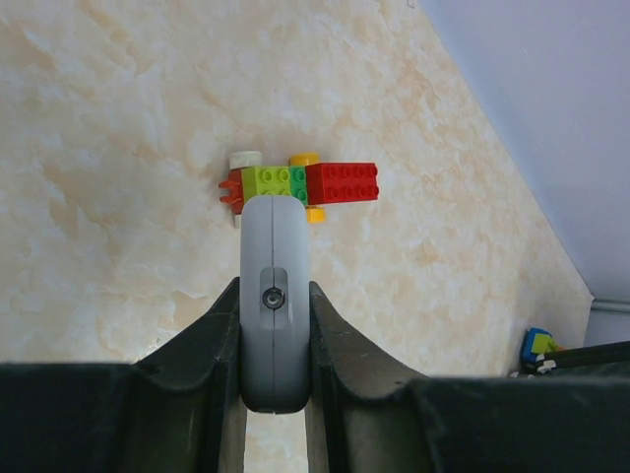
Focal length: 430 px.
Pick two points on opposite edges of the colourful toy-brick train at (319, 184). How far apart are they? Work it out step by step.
Actual size ≈ 13.0 cm
Edges: (222, 188), (376, 183)
Size in pixels = √((376 - 222)² + (188 - 183)²) = 154 px
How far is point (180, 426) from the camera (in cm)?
5.2
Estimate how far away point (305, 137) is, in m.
0.404
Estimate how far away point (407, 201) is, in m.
0.496
